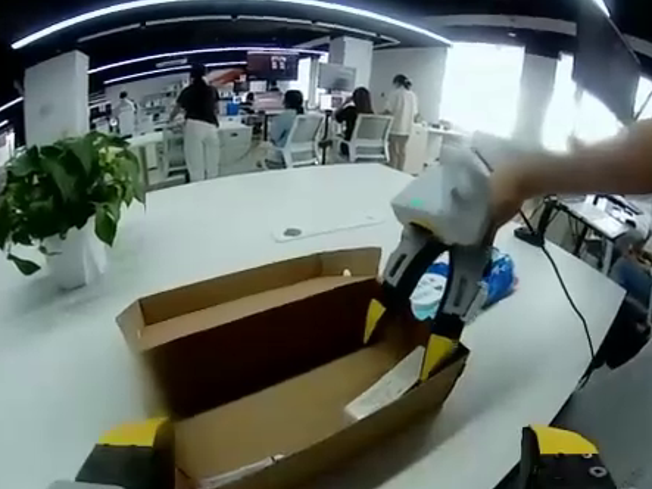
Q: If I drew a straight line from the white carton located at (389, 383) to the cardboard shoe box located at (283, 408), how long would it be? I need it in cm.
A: 12.2 centimeters
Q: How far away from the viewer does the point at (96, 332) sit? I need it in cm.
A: 37.8 centimeters
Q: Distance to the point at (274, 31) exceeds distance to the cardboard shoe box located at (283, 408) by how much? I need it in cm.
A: 477.3 centimeters
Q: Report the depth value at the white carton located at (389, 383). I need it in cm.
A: 25.9 centimeters
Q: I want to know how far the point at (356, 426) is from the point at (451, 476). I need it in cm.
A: 13.2 centimeters
